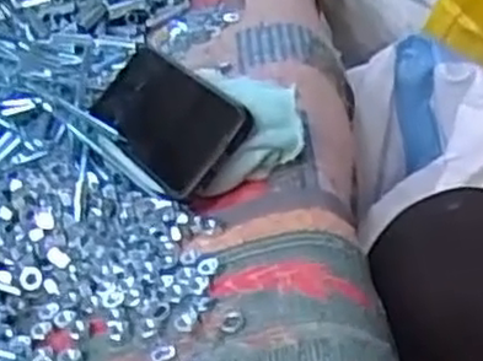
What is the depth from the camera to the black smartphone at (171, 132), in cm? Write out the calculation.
Opposite edges: (115, 76), (223, 162)
True size across the line of sight ~ 9.9 cm
Size in the image = sqrt((223 - 115)**2 + (162 - 76)**2) = 138 px
Focal length ~ 840 px
Depth = focal length * true size / size in the image = 840 * 9.9 / 138 = 60.3 cm
